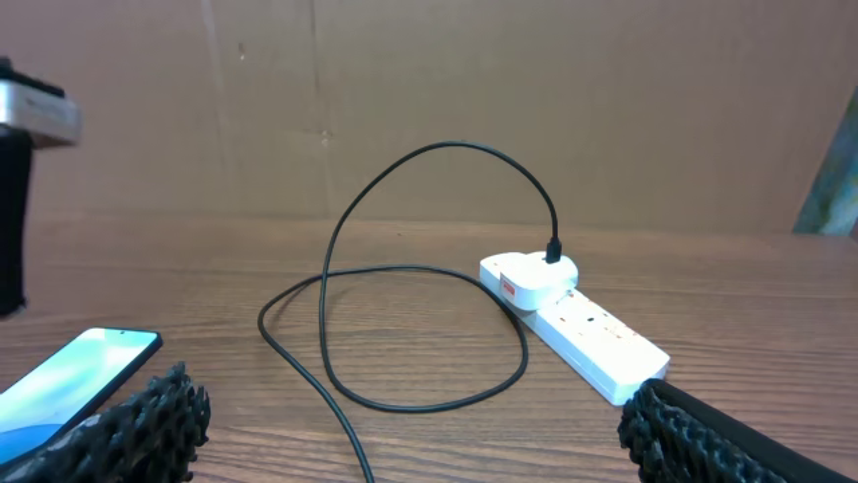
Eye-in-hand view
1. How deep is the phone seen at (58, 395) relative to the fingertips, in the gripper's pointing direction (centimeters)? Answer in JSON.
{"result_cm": 17.2}
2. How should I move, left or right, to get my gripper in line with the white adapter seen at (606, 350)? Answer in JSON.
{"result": "right"}
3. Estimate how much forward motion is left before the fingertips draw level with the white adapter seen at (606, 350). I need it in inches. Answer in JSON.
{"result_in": 8.2}
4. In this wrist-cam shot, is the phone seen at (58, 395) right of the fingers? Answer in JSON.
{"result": false}
